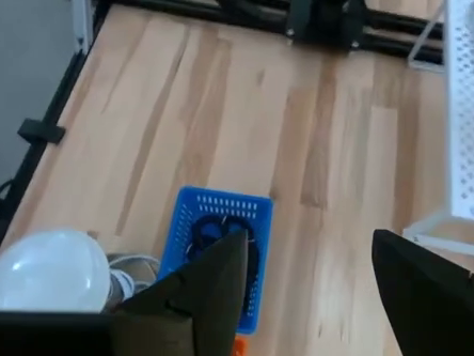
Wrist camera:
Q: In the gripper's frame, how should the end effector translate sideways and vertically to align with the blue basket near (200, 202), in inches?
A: The in-plane displacement from the gripper axis to the blue basket near (200, 202) amounts to 4.4 inches left and 4.7 inches down.
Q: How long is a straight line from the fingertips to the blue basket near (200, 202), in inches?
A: The fingertips are 13.7 inches from the blue basket near (200, 202).
